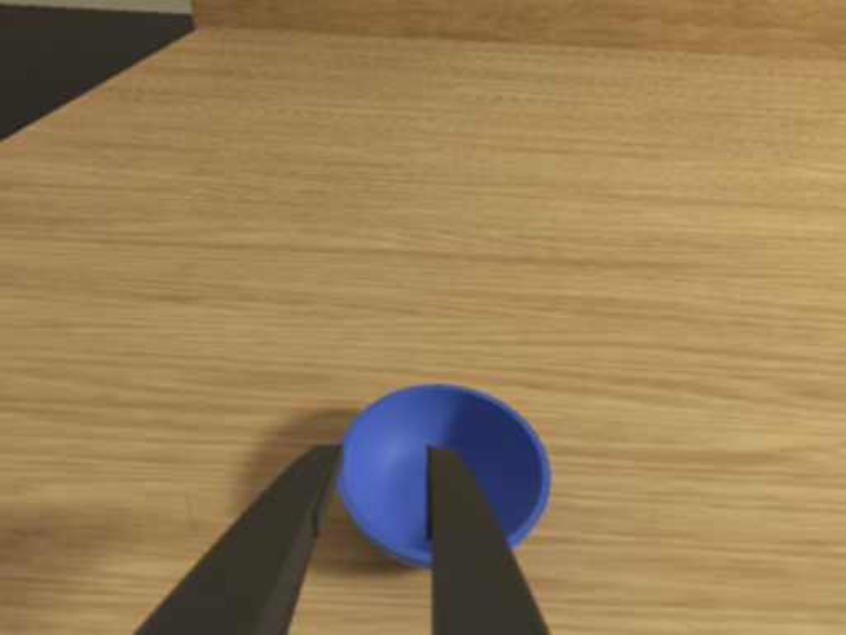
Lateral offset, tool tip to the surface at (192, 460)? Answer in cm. 9.0 centimetres to the left
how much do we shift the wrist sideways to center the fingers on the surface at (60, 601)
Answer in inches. 4.5 inches to the left
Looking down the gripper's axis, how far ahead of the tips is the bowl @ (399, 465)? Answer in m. 0.080 metres
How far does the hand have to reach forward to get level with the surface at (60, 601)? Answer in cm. 2.8 centimetres
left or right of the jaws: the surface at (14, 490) Left
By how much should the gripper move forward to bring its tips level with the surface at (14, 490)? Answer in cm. 6.6 centimetres
